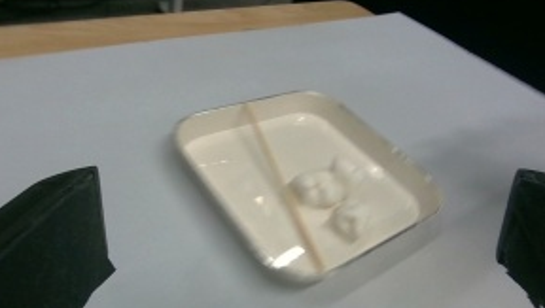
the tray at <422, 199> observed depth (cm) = 30
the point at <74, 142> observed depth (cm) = 28
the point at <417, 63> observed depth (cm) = 50
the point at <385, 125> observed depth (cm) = 38
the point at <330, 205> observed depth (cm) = 28
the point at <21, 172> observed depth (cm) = 25
